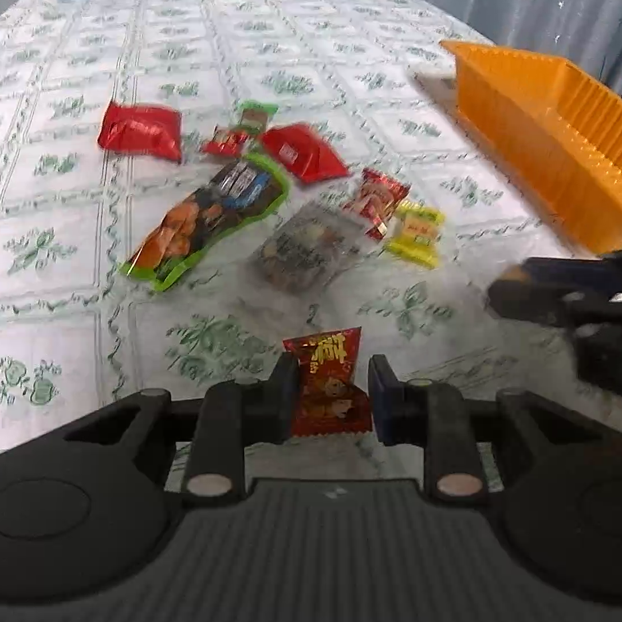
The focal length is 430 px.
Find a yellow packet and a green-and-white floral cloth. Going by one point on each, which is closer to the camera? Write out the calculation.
Yellow packet: pixel (416, 236), depth ≈ 25.7 cm
Green-and-white floral cloth: pixel (59, 252), depth ≈ 21.5 cm
Compare the depths: 21.5 < 25.7
Answer: green-and-white floral cloth
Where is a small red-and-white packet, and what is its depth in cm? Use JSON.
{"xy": [380, 200], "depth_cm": 27.1}
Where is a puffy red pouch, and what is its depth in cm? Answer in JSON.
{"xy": [138, 132], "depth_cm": 26.8}
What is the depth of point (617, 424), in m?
0.195
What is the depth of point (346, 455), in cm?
17.3
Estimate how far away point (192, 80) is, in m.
0.363
